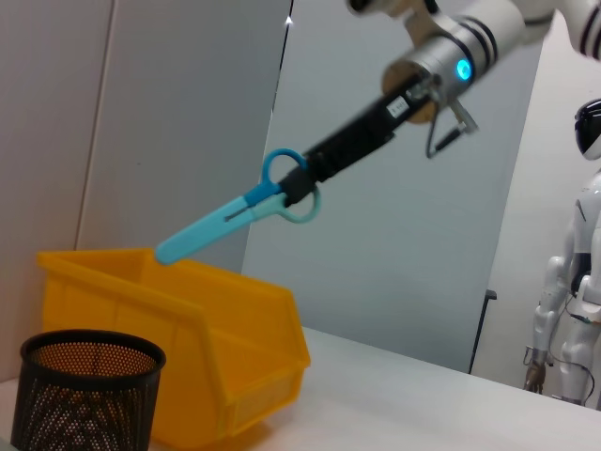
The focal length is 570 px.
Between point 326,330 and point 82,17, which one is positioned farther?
point 326,330

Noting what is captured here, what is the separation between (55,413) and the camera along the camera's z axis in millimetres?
312

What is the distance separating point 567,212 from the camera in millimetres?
2443

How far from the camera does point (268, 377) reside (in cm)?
47.6

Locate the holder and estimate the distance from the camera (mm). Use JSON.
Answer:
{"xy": [85, 396], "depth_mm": 310}

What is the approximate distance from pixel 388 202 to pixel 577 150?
1.854 metres

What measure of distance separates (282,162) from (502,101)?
1.172ft

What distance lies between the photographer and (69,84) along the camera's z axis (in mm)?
512

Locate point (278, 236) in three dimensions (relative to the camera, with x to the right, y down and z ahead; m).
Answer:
(-0.026, 0.014, 0.927)

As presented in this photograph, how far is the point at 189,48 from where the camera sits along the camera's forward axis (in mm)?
666

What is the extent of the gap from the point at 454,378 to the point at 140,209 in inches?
18.22

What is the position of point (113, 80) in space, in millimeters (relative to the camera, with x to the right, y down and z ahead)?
(-176, -144, 562)

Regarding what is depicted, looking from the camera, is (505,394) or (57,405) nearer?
(57,405)

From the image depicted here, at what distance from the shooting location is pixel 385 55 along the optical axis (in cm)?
89.4

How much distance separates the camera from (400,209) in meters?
0.919

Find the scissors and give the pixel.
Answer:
(226,219)

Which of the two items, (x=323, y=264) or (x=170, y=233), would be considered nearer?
(x=170, y=233)

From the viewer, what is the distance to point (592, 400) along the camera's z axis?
1766mm

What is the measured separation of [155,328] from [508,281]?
7.739 ft
